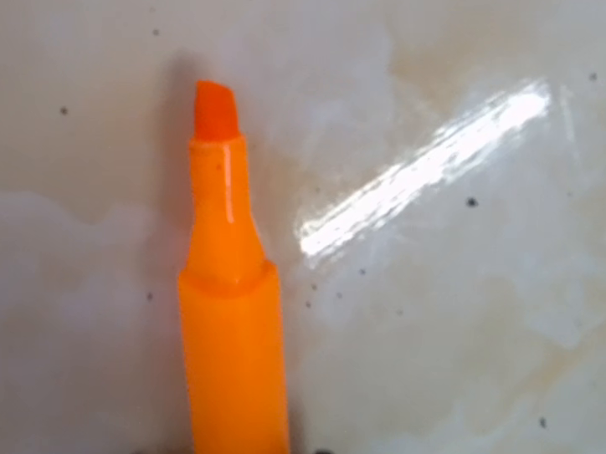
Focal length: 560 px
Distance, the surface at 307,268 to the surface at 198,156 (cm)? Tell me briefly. The surface at 198,156 lies at a distance from the surface at 307,268 of about 3 centimeters.
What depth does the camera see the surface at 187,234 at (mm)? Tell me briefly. In camera coordinates, the surface at 187,234 has a depth of 86 millimeters.
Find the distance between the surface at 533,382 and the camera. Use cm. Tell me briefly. Looking through the camera, the surface at 533,382 is about 11 centimeters away.
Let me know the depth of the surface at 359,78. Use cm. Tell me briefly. Seen from the camera, the surface at 359,78 lies at a depth of 9 centimeters.
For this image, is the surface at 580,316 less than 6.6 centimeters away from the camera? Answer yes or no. no
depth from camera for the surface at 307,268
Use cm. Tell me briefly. The surface at 307,268 has a depth from the camera of 9 centimeters.
